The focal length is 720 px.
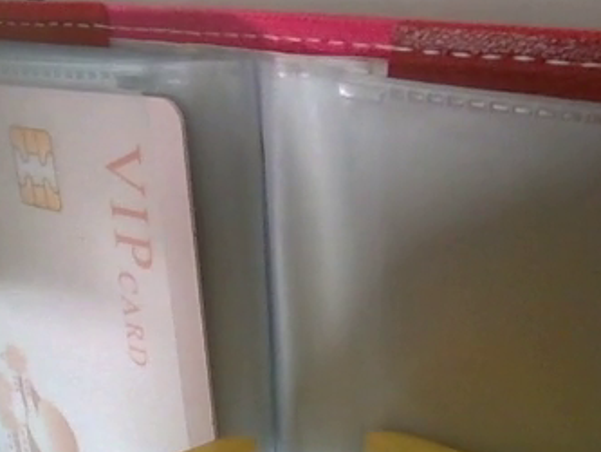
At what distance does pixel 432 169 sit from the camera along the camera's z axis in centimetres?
7.4

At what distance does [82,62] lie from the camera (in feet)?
0.288

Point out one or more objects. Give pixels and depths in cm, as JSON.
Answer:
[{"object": "holder", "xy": [589, 56], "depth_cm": 6.3}]

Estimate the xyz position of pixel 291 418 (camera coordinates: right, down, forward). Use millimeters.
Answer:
(-1, 26, 96)

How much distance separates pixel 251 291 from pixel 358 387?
0.058ft

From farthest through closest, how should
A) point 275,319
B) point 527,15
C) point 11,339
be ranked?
1. point 11,339
2. point 275,319
3. point 527,15

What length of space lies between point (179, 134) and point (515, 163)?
37mm

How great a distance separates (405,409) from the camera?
8.6cm

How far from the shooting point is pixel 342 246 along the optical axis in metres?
0.083

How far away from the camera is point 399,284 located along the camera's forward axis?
0.264 ft

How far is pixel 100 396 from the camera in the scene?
0.348 feet

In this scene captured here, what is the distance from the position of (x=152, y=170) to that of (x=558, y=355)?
0.050 meters

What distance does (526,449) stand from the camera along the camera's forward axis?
80 mm

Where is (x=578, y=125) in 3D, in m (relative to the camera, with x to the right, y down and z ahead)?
(0.026, -0.009, 0.065)

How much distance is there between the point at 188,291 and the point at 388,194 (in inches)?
1.16

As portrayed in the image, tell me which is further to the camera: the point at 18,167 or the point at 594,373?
the point at 18,167

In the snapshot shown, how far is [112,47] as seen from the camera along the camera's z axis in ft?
0.301

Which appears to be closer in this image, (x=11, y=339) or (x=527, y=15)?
(x=527, y=15)
